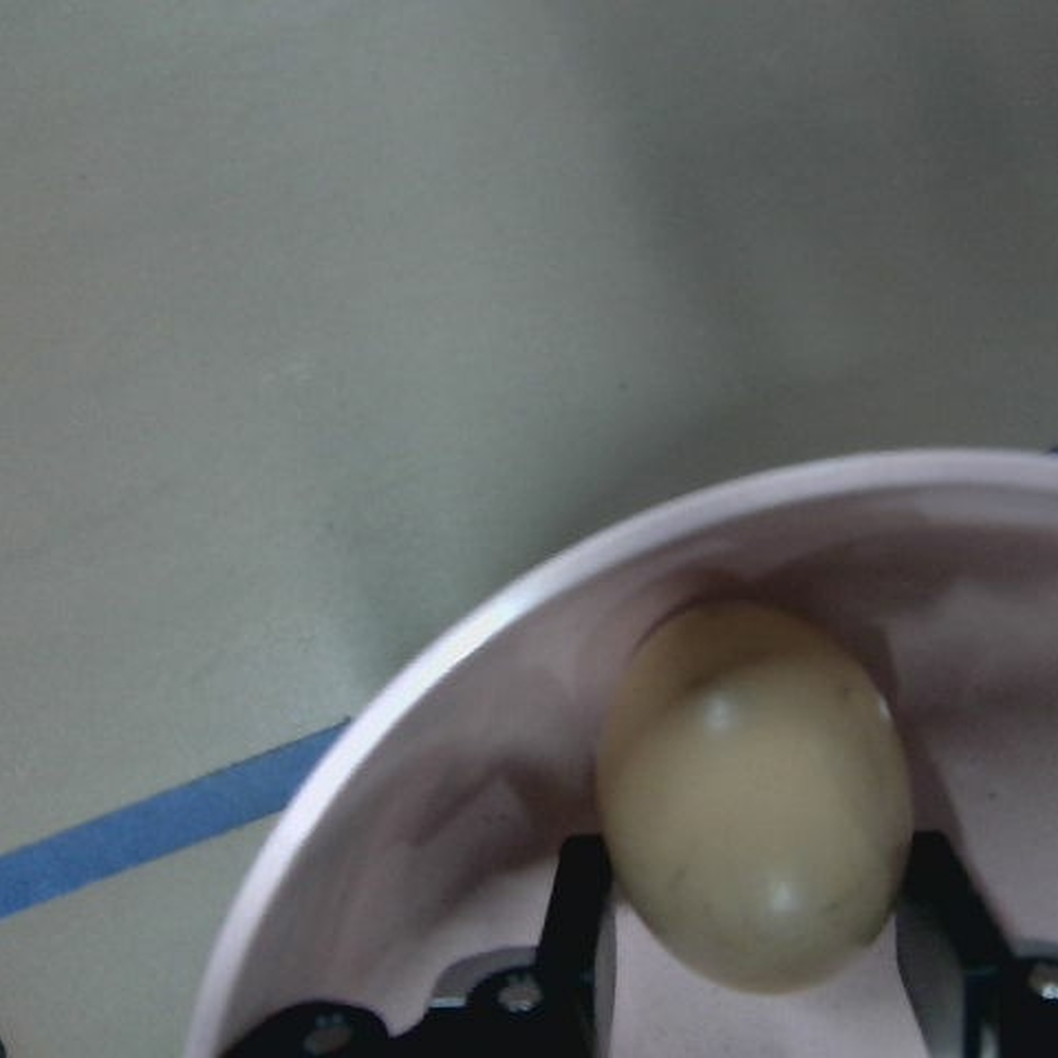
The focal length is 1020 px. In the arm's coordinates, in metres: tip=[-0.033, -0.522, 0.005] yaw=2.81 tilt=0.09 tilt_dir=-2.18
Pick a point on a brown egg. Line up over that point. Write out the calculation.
Brown egg: at (757, 796)
Spot straight below the gripper: (753, 899)
Offset right in the picture: about -0.001 m
Offset up in the picture: about 0.023 m
Picture right, in the arm's axes = (cos(yaw), sin(yaw)) = (cos(2.81), sin(2.81)) = (-0.946, 0.326)
Picture up, in the arm's axes = (-sin(yaw), cos(yaw)) = (-0.326, -0.946)
Move = offset right * picture right + offset up * picture up = -0.001 * (-0.946, 0.326) + 0.023 * (-0.326, -0.946) = (-0.007, -0.022) m
New position = tip + move = (-0.033, -0.522) + (-0.007, -0.022) = (-0.040, -0.544) m
Distance to move = sqrt((-0.007)^2 + (-0.022)^2) = 0.023 m
Lined up before moving (within 0.02 m)? 0.023 >= 0.02, so no
